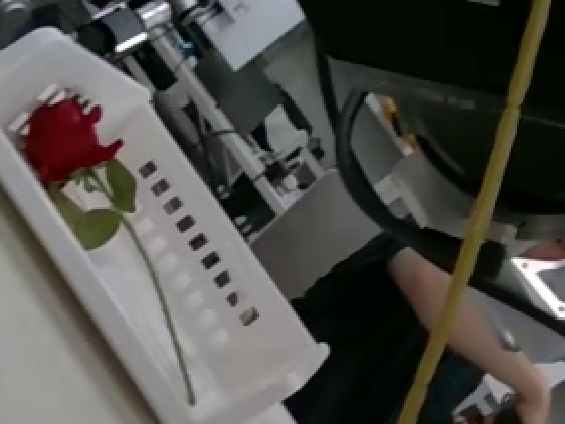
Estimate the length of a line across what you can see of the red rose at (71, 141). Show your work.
Real size ≈ 6.5 cm
Opposite edges: (54, 102), (82, 167)
Size in pixels = sqrt((82 - 54)^2 + (167 - 102)^2) = 71 px
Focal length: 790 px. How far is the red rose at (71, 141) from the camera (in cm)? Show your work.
Distance = focal length * real size / size in pixels = 790 * 6.5 / 71 = 72.3 cm
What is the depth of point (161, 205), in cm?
87.9
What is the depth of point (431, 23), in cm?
17.8
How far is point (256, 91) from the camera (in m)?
3.10
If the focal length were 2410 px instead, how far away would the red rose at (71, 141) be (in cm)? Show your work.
Distance = focal length * real size / size in pixels = 2410 * 6.5 / 71 = 220.6 cm
